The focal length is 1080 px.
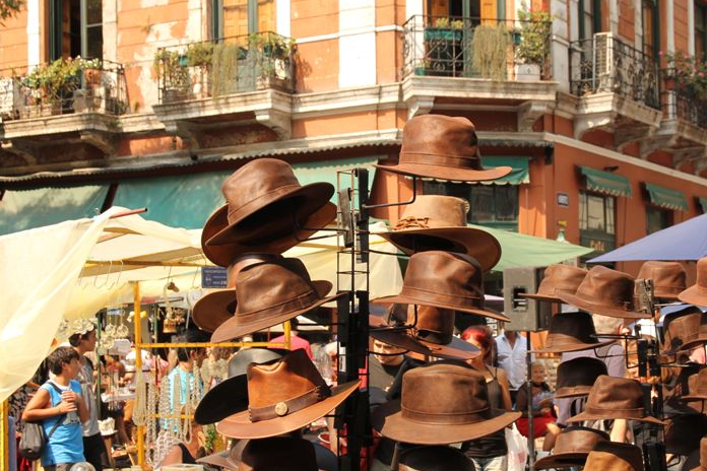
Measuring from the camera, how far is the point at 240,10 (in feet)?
56.1

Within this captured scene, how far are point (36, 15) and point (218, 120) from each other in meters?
4.40

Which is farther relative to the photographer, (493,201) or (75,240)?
(493,201)

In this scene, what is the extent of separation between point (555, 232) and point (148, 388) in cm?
831

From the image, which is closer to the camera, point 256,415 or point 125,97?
point 256,415

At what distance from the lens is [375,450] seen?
15.7ft

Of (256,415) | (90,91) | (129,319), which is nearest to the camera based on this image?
(256,415)

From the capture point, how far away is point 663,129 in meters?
18.2

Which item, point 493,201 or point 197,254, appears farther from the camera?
point 493,201

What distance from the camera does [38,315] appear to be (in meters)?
5.77

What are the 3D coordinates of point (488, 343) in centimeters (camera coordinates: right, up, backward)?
(107, -86, -852)

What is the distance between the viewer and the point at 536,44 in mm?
15447

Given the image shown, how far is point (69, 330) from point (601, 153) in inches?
425

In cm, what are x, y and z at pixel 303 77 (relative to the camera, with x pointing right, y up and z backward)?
(-75, 235, -1619)

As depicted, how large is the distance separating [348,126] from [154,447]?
726 cm

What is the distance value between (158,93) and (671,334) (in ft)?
44.5

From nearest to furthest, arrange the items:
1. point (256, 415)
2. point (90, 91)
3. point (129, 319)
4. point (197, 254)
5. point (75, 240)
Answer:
1. point (256, 415)
2. point (75, 240)
3. point (197, 254)
4. point (129, 319)
5. point (90, 91)

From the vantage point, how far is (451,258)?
11.9ft

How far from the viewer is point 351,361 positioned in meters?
3.60

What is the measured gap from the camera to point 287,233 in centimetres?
364

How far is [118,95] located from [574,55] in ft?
24.0

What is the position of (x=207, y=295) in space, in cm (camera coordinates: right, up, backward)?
(-51, -21, -381)

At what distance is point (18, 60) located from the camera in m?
18.6
